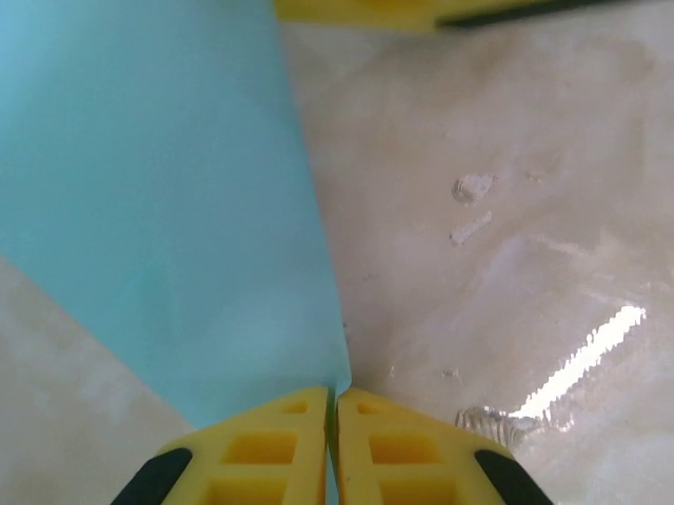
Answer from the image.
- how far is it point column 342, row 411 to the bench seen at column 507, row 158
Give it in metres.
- 0.068 m
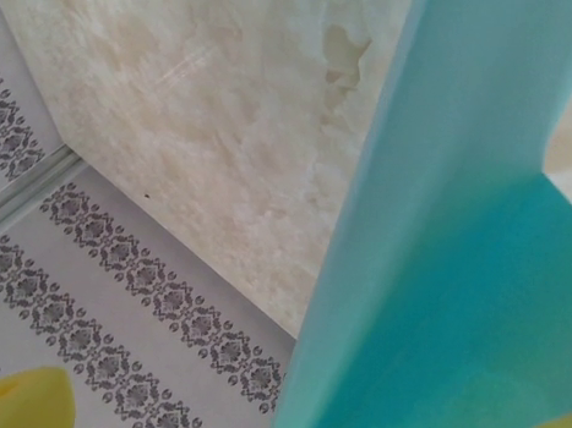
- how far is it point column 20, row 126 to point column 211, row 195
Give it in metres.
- 0.371 m
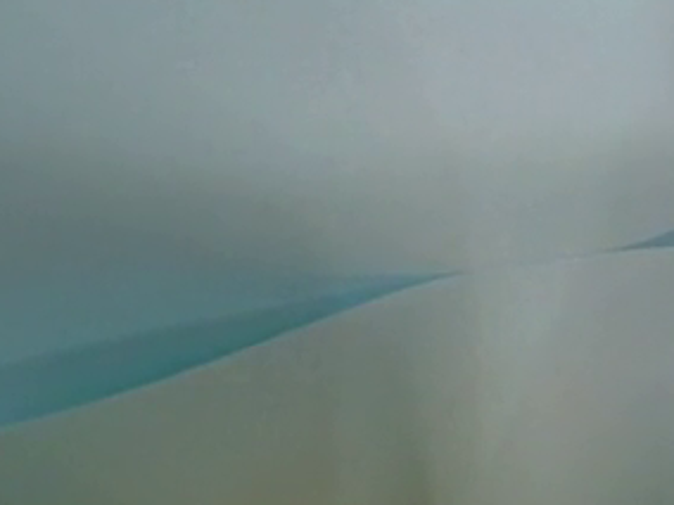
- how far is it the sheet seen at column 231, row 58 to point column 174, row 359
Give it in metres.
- 0.023 m
